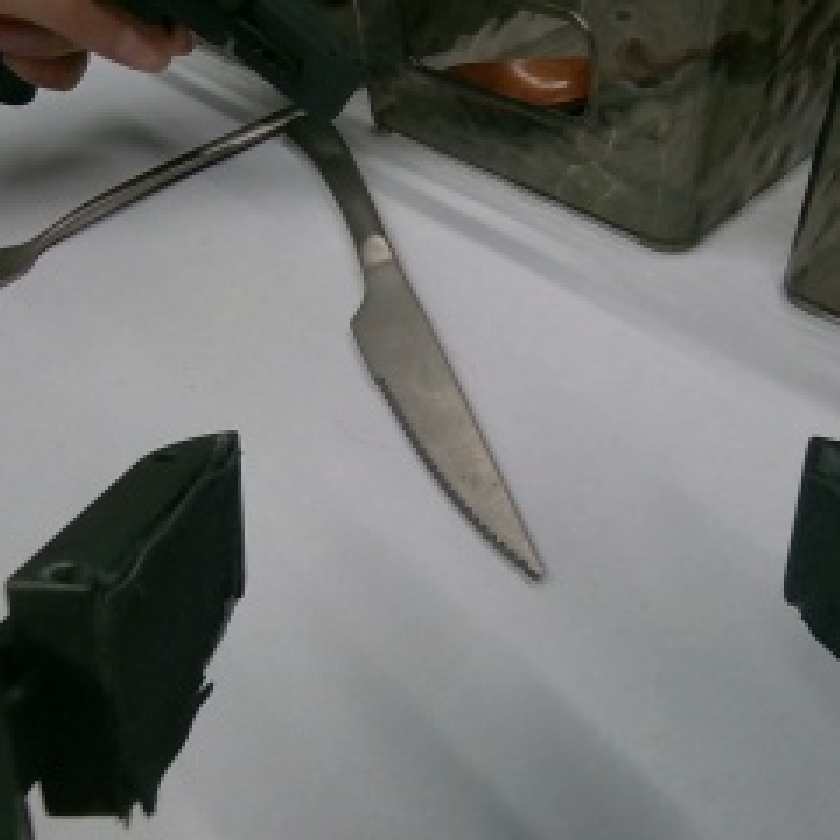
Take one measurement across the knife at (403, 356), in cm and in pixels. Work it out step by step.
Physical size ≈ 1.9 cm
Opposite edges: (374, 370), (437, 341)
Size in pixels = sqrt((437 - 374)^2 + (370 - 341)^2) = 69 px
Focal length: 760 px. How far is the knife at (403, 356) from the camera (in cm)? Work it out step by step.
Depth = focal length * physical size / size in pixels = 760 * 1.9 / 69 = 20.9 cm
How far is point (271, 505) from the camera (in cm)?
18.0
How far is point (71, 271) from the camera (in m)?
0.26
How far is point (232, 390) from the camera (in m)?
0.21
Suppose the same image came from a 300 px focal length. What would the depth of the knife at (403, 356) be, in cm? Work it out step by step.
Depth = focal length * physical size / size in pixels = 300 * 1.9 / 69 = 8.3 cm
